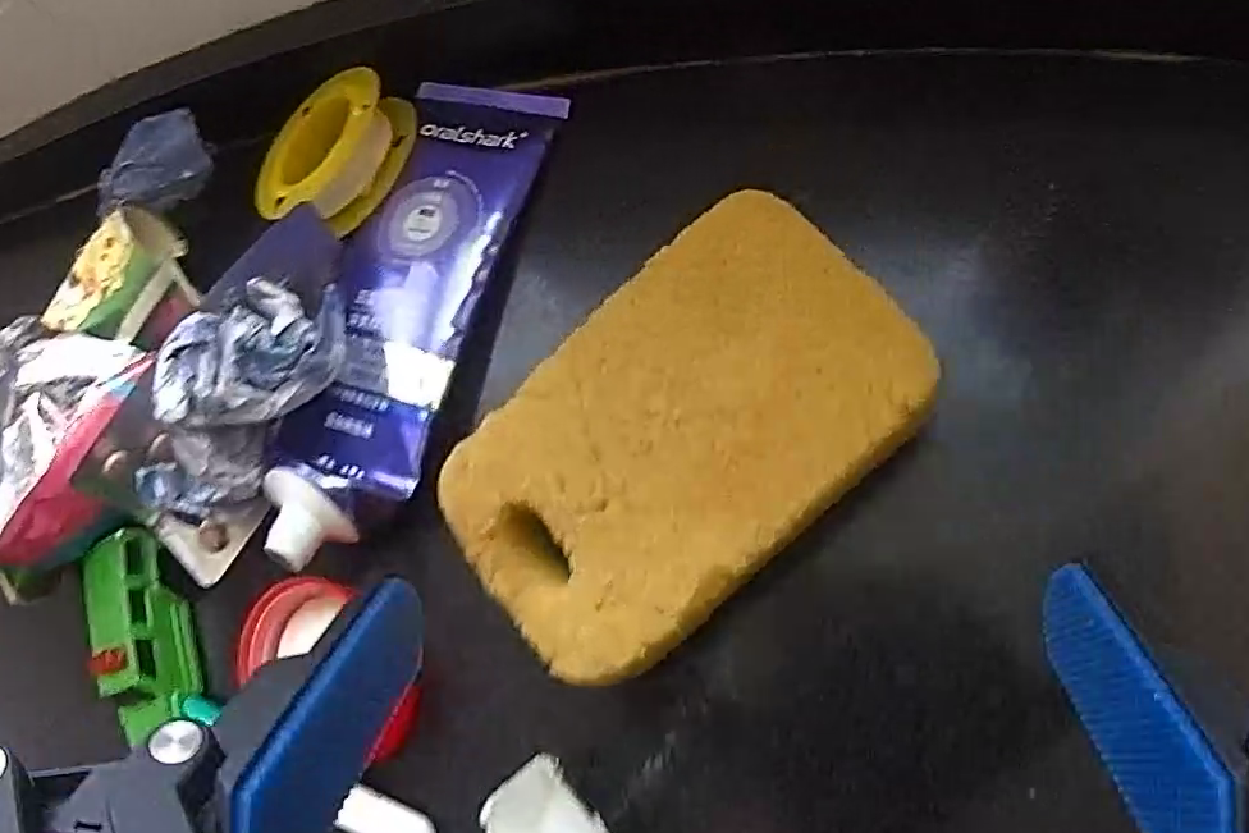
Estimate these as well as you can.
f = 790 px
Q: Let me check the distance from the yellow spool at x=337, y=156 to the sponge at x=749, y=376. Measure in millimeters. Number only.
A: 139
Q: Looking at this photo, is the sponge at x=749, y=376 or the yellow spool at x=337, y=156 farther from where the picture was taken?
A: yellow spool
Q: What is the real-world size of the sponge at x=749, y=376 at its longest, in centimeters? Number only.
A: 10
